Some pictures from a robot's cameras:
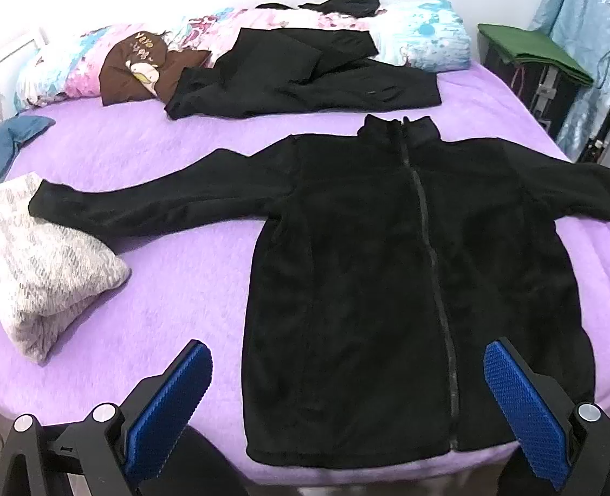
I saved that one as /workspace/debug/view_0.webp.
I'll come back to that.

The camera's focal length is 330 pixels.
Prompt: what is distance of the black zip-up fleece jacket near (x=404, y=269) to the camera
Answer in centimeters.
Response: 48.1 centimetres, roughly.

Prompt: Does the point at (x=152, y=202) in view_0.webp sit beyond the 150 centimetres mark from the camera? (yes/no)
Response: no

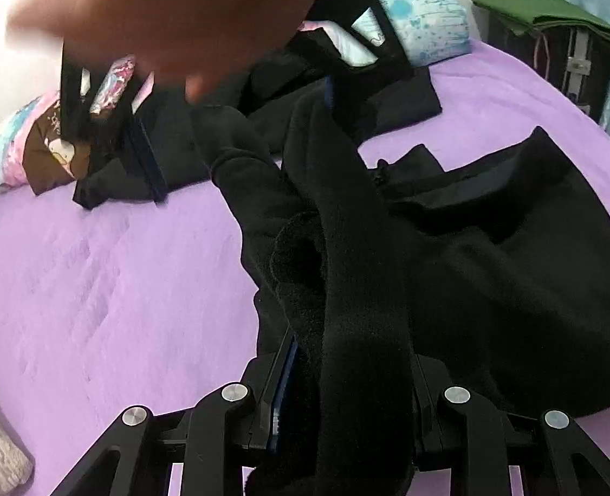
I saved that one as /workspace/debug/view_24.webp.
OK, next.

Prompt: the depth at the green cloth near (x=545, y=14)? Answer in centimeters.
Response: I'd estimate 47.5 centimetres.

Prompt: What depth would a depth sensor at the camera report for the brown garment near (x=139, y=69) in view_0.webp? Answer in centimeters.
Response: Its depth is about 92.0 centimetres.

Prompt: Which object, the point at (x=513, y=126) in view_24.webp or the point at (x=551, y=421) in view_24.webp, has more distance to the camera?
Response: That's the point at (x=513, y=126) in view_24.webp.

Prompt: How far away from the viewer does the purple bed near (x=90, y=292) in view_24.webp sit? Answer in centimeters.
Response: Looks like 45.5 centimetres.

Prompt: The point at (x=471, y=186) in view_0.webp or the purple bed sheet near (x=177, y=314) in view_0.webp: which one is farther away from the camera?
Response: My answer is the point at (x=471, y=186) in view_0.webp.

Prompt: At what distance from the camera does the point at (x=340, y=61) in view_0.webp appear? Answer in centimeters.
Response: That's 90.5 centimetres.

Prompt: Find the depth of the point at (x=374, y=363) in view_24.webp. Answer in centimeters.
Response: Around 7.5 centimetres.

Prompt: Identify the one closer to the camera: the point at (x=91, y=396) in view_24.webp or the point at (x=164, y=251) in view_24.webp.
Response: The point at (x=91, y=396) in view_24.webp is closest.

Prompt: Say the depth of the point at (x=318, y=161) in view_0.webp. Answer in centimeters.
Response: Roughly 64.8 centimetres.

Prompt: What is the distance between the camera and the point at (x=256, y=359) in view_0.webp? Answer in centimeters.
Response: 42.2 centimetres, roughly.

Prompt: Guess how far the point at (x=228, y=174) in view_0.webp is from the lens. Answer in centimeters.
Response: About 64.7 centimetres.

